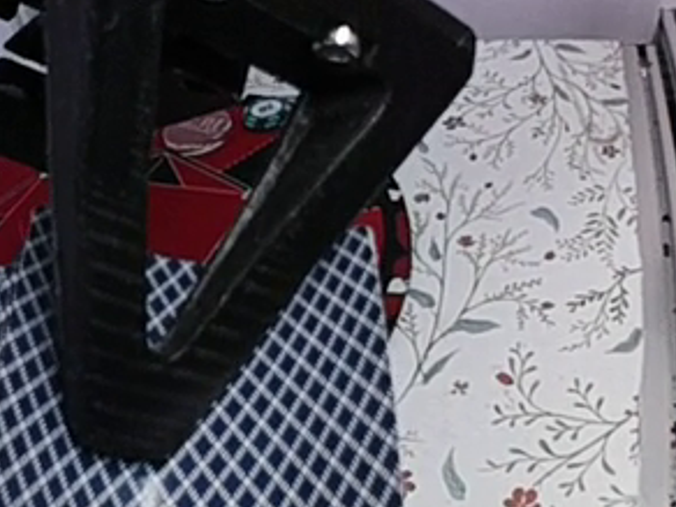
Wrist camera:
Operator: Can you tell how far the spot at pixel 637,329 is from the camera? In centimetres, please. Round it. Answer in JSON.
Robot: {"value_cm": 44}
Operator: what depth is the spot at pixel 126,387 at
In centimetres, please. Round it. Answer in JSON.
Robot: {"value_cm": 10}
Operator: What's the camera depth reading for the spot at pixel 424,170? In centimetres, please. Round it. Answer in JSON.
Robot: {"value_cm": 59}
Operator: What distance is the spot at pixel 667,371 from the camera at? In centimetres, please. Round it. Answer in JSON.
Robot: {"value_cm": 43}
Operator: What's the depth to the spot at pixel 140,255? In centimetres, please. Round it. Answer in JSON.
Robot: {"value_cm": 10}
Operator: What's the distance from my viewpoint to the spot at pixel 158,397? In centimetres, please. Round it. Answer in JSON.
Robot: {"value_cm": 10}
